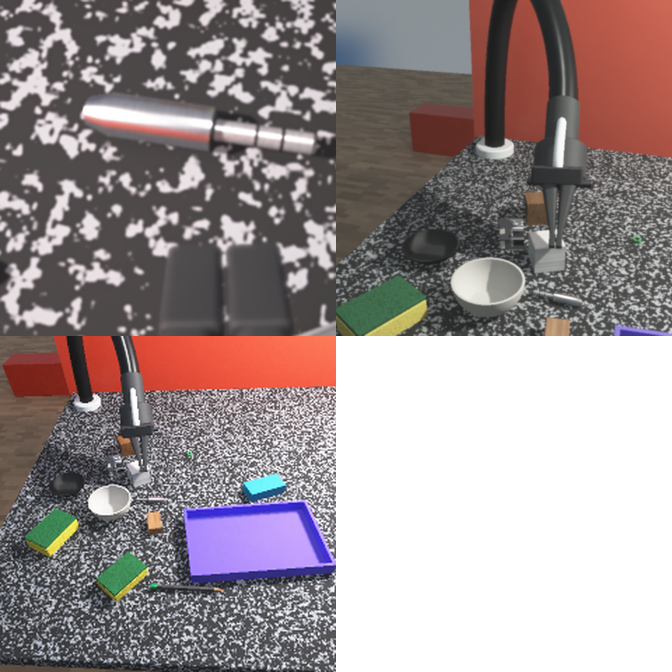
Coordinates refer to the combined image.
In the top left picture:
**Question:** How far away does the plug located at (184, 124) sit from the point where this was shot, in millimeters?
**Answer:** Its depth is about 147 mm.

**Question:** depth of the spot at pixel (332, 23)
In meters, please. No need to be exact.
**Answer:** Its depth is about 0.17 m.

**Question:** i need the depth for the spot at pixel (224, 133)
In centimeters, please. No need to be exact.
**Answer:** Approximately 15 cm.

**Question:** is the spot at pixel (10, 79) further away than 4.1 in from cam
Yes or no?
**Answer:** Yes.

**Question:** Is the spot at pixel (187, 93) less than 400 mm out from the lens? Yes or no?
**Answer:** Yes.

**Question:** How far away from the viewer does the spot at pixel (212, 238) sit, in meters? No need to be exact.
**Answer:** 0.15 m.

